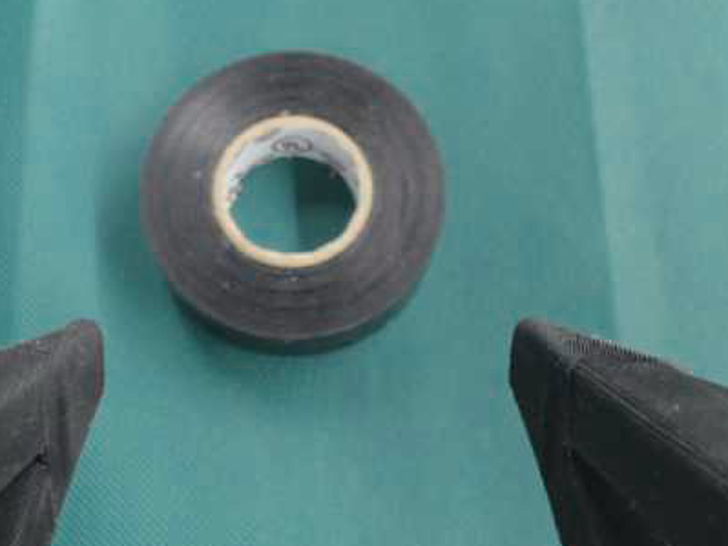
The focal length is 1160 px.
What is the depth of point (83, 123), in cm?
29.1
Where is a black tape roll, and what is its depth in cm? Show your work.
Position in the image: (281, 105)
Edge pixels: (145, 201), (442, 201)
Size in the image = 442 - 145 = 297 px
Real size: about 6.8 cm
Depth = focal length * real size / size in the image = 1160 * 6.8 / 297 = 26.6 cm
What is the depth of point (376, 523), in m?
0.26
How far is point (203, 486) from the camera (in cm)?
26.6
